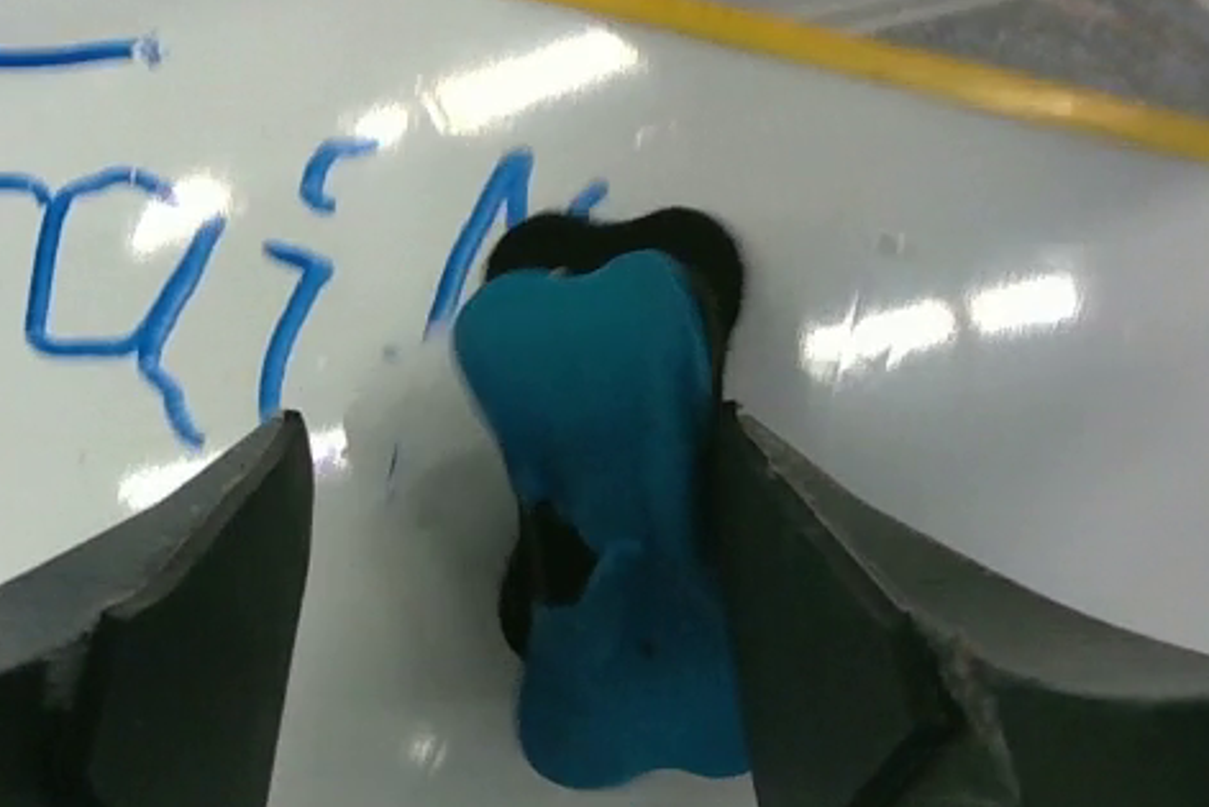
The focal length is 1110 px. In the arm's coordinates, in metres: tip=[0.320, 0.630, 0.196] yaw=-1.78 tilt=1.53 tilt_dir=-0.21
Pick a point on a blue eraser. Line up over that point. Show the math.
Blue eraser: at (605, 467)
Spot straight below the gripper: (509, 437)
Offset right in the image: about 0.012 m
Offset up in the image: about -0.006 m
Image right, in the arm's axes = (cos(yaw), sin(yaw)) = (cos(-1.78), sin(-1.78)) = (-0.208, -0.978)
Image up, in the arm's axes = (-sin(yaw), cos(yaw)) = (0.978, -0.208)
Move = offset right * image right + offset up * image up = 0.012 * (-0.208, -0.978) + (-0.006) * (0.978, -0.208) = (-0.008, -0.010) m
Goal = tip + move = (0.320, 0.630) + (-0.008, -0.010) = (0.312, 0.620) m
Distance to move = sqrt((-0.008)^2 + (-0.010)^2) = 0.013 m
Lined up already (within 0.02 m)? 0.013 < 0.02, so yes
